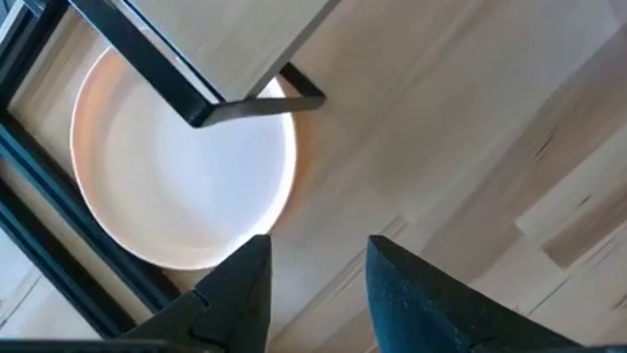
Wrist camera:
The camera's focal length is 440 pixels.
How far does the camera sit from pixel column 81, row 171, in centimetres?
34.9 centimetres
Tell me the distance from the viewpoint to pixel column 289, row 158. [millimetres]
316 millimetres
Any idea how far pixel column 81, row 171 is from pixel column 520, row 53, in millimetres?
337 millimetres
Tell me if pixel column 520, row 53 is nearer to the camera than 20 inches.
yes
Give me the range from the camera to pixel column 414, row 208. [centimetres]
31.2 centimetres
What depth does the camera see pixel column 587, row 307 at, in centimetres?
29.7 centimetres
